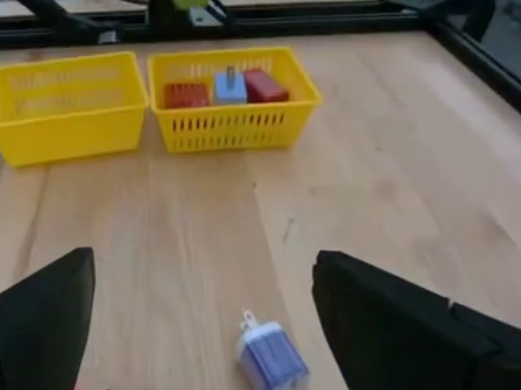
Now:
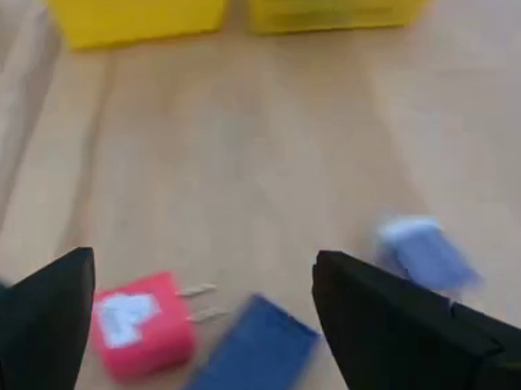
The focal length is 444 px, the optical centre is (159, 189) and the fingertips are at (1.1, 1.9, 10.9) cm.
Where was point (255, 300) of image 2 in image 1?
out of view
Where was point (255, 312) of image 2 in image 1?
out of view
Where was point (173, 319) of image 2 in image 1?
out of view
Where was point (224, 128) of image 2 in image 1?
[135, 238]
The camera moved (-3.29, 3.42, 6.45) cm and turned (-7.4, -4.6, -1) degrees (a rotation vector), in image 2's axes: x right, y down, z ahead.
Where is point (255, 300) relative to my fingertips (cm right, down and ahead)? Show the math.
In image 1: out of view, so can't triangulate
Depth by eye: about 19.3 cm
Right of the camera = (x - centre x) * depth / focal length = (255 - 159) * 19.3 / 444 = 4.2 cm
Down from the camera = (y - centre y) * depth / focal length = (300 - 189) * 19.3 / 444 = 4.8 cm
Offset = (right, down, depth) - fingertips = (4.2, 4.8, 19.3) - (1.1, 1.9, 10.9) = (3.1, 2.9, 8.4) cm
Between the fingers? no
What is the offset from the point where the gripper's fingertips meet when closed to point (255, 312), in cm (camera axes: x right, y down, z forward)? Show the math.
In image 1: out of view, so can't triangulate
Depth by eye: about 18.8 cm
Right of the camera = (x - centre x) * depth / focal length = (255 - 159) * 18.8 / 444 = 4.1 cm
Down from the camera = (y - centre y) * depth / focal length = (312 - 189) * 18.8 / 444 = 5.2 cm
Offset = (right, down, depth) - fingertips = (4.1, 5.2, 18.8) - (1.1, 1.9, 10.9) = (3.0, 3.3, 7.9) cm
Between the fingers? no
